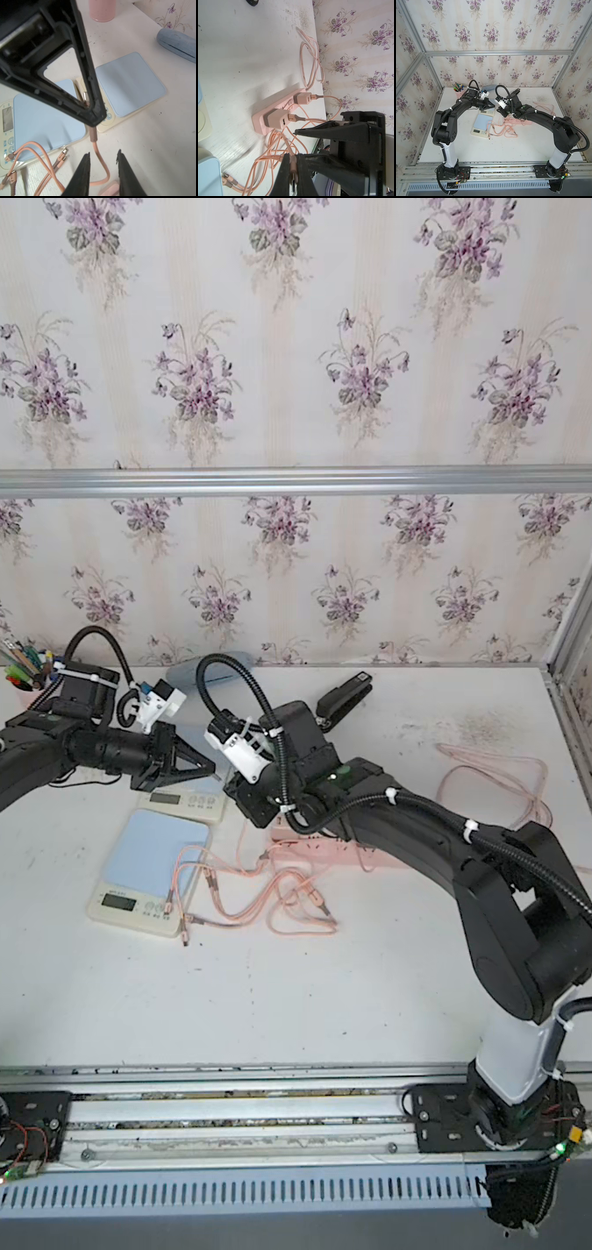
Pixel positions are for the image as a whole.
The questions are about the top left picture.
Prompt: L/R offset to the blue case at [184, 49] from the tips? In mm, please.
Response: 219 to the right

Prompt: Give the along-axis distance from the fingertip plane to the blue case at [184, 49]. In mm, please.
Response: 258

